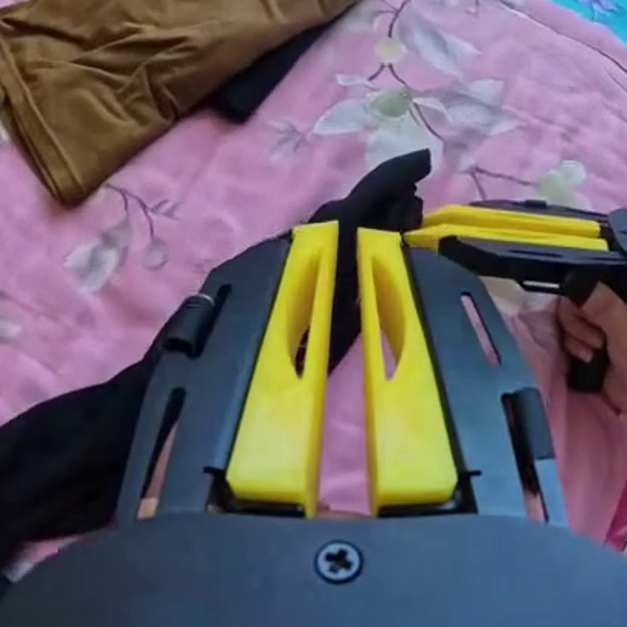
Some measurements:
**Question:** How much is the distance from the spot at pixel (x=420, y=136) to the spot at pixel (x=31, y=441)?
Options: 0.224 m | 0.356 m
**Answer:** 0.356 m

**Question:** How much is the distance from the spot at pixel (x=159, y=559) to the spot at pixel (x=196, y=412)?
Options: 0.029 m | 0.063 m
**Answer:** 0.029 m

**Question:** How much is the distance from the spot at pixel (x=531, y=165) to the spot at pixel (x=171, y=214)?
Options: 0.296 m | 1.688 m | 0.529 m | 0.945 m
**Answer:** 0.296 m

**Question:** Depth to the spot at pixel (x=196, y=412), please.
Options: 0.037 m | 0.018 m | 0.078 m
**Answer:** 0.078 m

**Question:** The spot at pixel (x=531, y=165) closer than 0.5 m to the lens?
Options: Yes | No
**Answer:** Yes

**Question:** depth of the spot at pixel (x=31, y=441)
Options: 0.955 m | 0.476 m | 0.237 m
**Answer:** 0.237 m

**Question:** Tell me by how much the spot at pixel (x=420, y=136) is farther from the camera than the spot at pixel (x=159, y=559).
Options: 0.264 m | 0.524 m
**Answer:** 0.264 m

